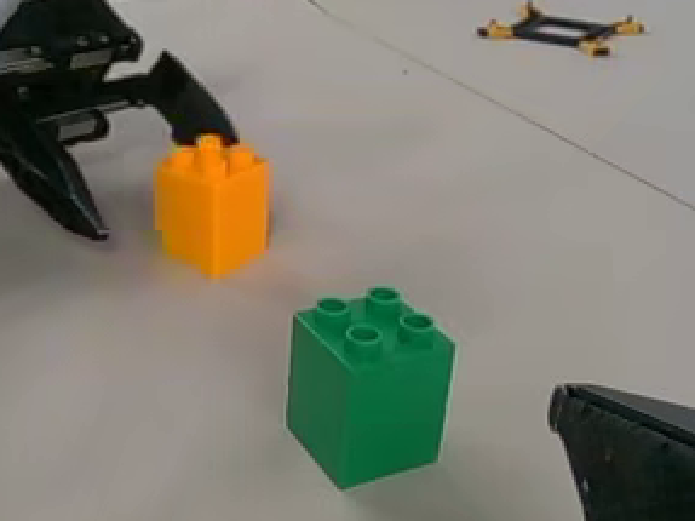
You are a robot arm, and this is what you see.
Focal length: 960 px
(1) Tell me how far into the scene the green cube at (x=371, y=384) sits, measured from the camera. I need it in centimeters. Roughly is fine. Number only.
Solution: 25
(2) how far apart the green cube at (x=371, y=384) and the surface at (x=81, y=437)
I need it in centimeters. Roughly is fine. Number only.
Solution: 9
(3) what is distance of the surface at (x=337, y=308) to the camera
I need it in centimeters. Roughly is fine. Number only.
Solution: 27
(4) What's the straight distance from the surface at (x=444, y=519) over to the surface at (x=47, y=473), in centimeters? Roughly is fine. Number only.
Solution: 11
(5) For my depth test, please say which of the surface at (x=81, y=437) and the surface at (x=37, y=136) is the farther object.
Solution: surface at (x=37, y=136)
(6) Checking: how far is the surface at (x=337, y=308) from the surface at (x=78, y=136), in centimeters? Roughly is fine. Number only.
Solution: 19
